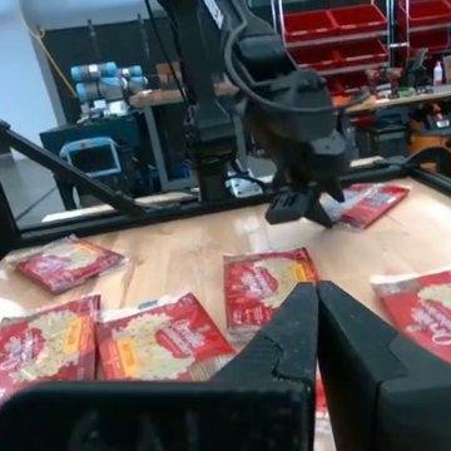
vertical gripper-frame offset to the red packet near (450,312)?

14.2 centimetres down

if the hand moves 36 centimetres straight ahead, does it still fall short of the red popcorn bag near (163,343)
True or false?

false

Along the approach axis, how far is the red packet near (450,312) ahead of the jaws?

approximately 21.4 centimetres

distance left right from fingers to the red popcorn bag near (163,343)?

11.0 centimetres left

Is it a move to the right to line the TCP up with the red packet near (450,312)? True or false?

true

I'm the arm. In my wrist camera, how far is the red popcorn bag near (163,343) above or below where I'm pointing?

17.0 centimetres down

